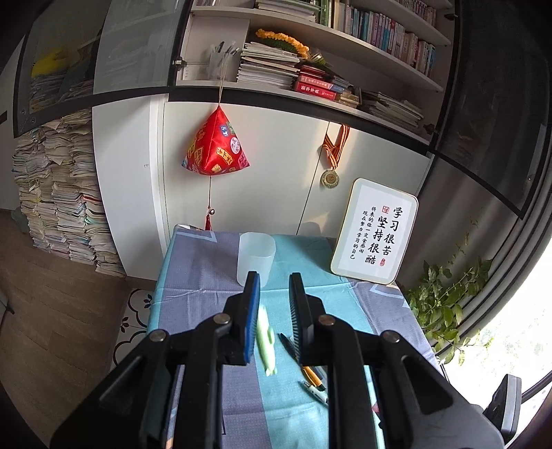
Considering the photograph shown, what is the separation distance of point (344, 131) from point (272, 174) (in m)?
0.283

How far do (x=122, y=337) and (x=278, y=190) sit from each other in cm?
91.3

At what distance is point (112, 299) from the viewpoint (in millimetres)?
756

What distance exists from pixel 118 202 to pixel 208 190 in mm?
342

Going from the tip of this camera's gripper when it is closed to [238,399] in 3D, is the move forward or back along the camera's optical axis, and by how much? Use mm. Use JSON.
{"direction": "forward", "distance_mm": 103}

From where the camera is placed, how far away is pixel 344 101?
632 millimetres

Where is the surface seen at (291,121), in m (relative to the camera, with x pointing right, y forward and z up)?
(0.043, 0.594, 0.318)

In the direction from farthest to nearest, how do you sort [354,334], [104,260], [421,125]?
[104,260] → [421,125] → [354,334]

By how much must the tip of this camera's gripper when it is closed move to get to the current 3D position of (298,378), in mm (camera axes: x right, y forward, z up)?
(35, 150, -215)

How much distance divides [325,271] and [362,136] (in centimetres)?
47.7

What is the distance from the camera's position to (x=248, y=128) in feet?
1.933

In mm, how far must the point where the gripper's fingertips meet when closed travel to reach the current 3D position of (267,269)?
277

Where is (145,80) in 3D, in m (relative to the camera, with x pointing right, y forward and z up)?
(-0.311, 0.336, 0.341)

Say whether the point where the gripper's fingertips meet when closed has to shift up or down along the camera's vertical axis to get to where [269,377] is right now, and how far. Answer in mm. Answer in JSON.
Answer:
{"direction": "down", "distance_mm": 208}

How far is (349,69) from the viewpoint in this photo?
73.9 centimetres

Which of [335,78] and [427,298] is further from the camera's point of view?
[335,78]

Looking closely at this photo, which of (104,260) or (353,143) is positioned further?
(104,260)

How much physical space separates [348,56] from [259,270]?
36.14 inches

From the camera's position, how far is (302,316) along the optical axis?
0.271 ft

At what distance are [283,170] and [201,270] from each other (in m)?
0.426

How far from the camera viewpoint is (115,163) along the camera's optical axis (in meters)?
0.510

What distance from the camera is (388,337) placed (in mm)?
66

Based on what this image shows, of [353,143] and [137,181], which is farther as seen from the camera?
[353,143]

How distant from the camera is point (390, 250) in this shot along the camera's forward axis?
479mm

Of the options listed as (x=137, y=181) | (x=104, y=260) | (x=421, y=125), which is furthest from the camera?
(x=104, y=260)

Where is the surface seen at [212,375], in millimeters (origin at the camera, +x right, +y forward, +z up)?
(-19, 49, -45)

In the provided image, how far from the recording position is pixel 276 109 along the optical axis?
57.9 cm
